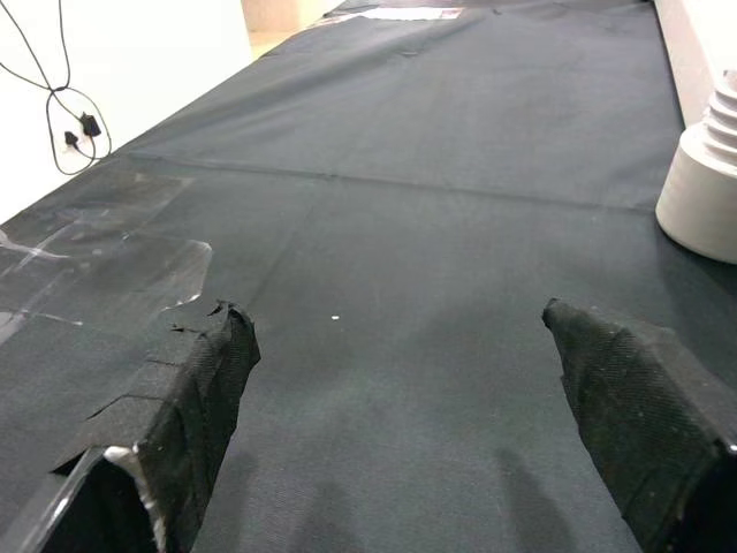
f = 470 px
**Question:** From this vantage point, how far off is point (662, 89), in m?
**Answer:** 0.338 metres.

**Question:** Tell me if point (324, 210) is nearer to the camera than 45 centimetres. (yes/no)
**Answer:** Yes.

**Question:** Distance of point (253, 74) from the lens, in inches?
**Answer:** 16.3 inches.

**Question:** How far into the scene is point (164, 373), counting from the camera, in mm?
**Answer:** 70 millimetres.

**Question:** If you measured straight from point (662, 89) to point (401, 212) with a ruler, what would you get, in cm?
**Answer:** 24.2 centimetres.

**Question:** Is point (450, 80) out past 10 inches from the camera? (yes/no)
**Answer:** Yes.

